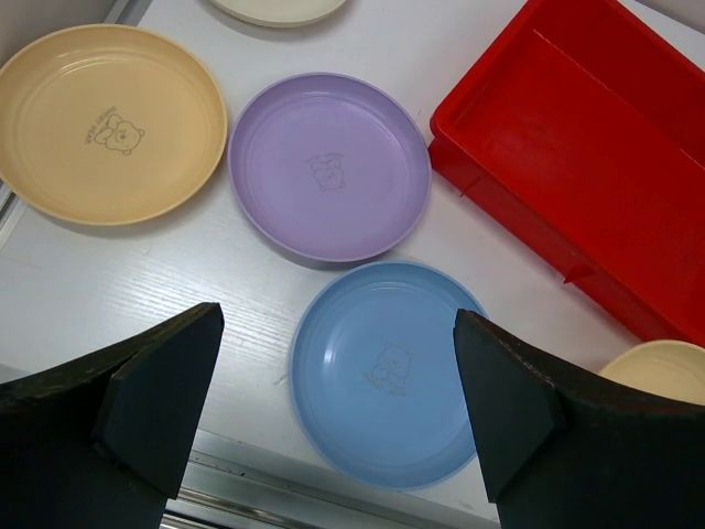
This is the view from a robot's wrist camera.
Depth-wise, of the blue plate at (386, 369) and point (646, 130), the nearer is the blue plate at (386, 369).
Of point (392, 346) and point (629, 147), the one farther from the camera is point (629, 147).
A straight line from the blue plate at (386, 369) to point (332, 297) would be 0.08 meters long.
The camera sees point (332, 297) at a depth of 0.40 meters.
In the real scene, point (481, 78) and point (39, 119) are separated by 0.41 meters, point to point.
